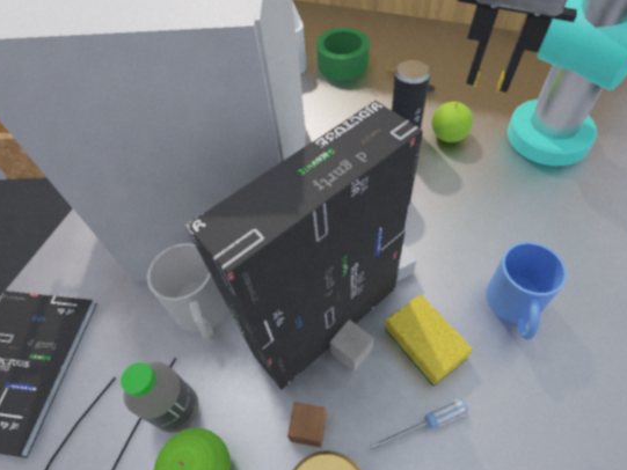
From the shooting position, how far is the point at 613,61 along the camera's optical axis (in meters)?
0.547

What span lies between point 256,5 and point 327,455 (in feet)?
1.247

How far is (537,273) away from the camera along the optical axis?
1.895ft

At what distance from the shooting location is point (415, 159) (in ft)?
1.294

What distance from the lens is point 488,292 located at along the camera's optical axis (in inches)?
23.00

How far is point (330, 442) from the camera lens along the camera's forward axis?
511mm

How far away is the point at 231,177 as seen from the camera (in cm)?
46.0

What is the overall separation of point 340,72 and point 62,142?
1.847 feet

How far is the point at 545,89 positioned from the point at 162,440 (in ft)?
2.312

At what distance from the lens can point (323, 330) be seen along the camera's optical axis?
0.515 meters

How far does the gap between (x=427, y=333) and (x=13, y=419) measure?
0.495 metres

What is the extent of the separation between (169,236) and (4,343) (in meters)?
0.266

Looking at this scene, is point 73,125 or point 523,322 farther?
point 523,322

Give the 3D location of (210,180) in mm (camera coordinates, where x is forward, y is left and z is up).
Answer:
(463, 106, 57)

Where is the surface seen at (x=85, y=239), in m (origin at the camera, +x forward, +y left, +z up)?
(0.693, 0.347, -0.006)

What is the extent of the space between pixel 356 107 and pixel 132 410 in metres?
0.605

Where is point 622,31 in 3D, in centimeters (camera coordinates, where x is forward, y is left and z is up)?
(53.3, -37.8, 24.8)

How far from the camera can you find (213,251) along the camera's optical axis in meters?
0.317

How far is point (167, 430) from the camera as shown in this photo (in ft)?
1.692
